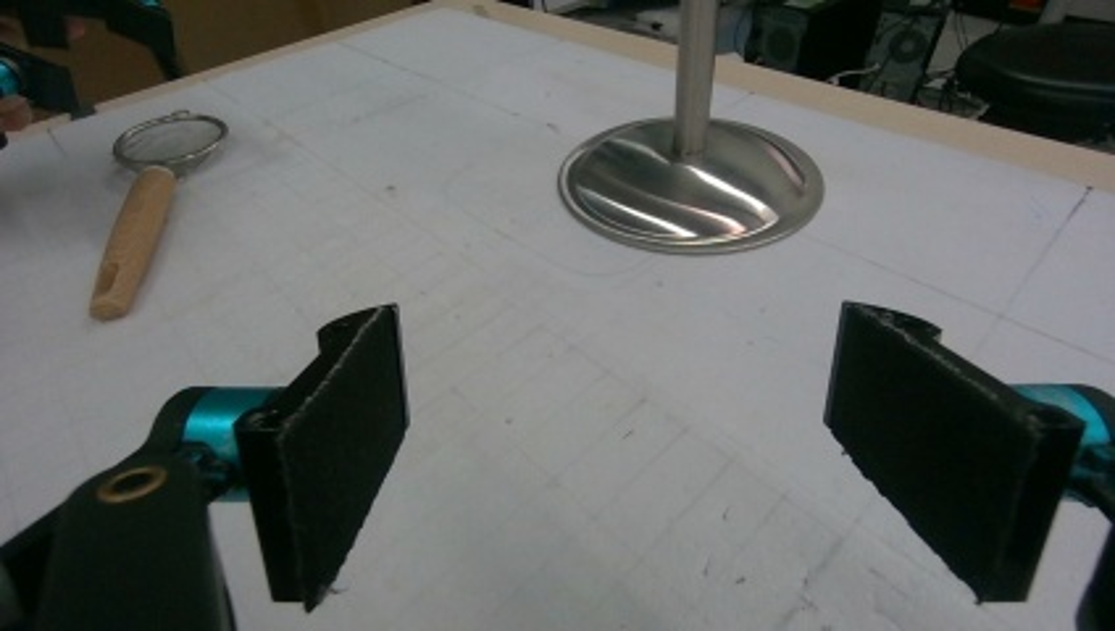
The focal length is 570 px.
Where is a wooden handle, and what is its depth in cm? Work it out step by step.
Position in the image: (140, 219)
Endpoints: (112, 236), (154, 252)
Span in the image = √((154 - 112)² + (252 - 236)²) = 45 px
Actual span ≈ 2.3 cm
Depth = focal length · actual span / span in the image = 570 · 2.3 / 45 = 29.1 cm
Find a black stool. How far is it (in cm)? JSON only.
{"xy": [1034, 69], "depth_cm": 86.6}
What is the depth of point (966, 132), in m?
0.35
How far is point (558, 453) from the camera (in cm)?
20.1
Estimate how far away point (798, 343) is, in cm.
23.0
